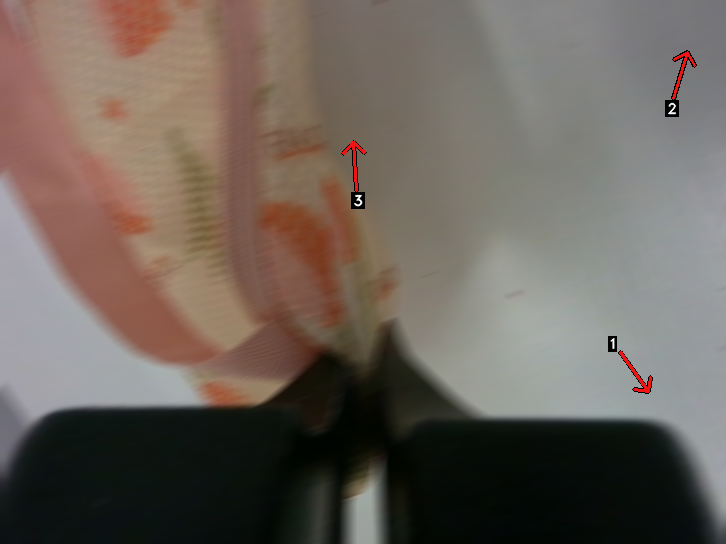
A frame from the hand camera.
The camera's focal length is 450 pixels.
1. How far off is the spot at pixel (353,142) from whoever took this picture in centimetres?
About 20.5 cm
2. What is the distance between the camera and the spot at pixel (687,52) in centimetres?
About 14.5 cm
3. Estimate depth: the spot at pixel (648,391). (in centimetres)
About 19.3 cm
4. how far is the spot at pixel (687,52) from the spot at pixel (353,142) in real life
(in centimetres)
About 12.8 cm
